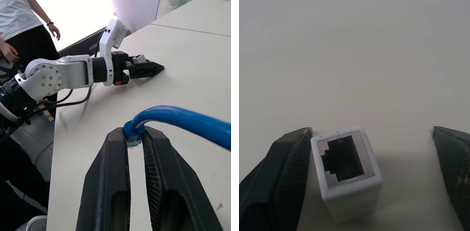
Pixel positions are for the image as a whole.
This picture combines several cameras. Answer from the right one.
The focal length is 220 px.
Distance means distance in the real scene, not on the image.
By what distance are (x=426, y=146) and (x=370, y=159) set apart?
0.04 m

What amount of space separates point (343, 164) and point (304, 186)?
2.0cm

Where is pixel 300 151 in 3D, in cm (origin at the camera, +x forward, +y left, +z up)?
(8.7, 2.2, -1.5)

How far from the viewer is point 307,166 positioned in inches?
3.68

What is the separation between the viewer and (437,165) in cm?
9.8

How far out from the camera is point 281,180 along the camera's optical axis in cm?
6.5

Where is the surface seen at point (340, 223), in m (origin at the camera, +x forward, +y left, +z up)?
(0.087, 0.006, -0.044)

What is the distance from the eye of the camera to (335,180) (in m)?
0.07

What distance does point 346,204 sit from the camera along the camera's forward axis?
78 mm

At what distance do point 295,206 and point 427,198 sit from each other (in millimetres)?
53

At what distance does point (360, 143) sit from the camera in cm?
8.1

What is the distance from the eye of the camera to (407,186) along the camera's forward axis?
0.305ft

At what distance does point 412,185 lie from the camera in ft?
0.30

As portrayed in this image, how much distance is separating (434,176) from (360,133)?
0.04 metres

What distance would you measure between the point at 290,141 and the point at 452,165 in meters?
0.06

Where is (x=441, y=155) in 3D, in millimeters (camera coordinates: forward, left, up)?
(93, -37, -17)

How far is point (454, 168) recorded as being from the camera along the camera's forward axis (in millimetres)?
78
